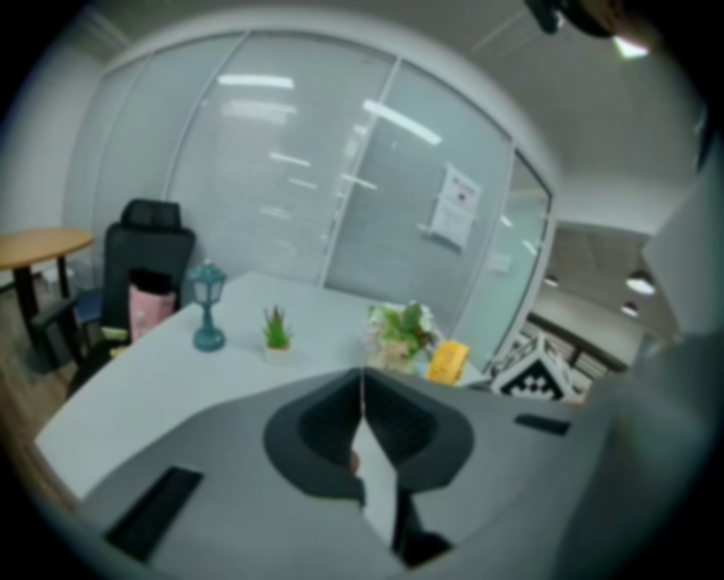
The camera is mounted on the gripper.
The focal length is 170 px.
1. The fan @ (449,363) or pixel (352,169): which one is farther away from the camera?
pixel (352,169)
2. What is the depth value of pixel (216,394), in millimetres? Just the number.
210
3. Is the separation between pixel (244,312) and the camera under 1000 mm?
yep
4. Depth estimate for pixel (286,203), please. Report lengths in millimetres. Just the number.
802
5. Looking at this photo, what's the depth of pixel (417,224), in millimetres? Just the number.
985
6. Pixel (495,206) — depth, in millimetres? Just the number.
1052
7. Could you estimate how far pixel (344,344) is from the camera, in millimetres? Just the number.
492
